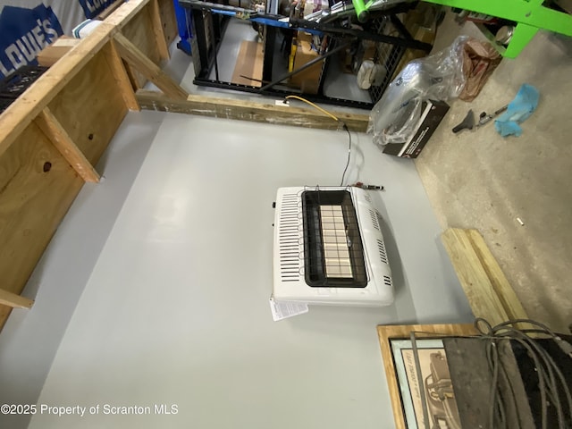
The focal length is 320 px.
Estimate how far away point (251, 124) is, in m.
2.214
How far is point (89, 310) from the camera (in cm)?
142.7
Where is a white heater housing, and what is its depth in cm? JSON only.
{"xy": [330, 248], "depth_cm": 153.7}
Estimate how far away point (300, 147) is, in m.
2.132
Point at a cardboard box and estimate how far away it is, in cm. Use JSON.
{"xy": [422, 130], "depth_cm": 189.6}
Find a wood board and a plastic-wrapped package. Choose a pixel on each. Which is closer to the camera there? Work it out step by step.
Wood board: pixel (250, 112), depth ≈ 216.4 cm
Plastic-wrapped package: pixel (416, 92), depth ≈ 179.2 cm
Compare the depths: 179.2 < 216.4
Closer to the camera: plastic-wrapped package
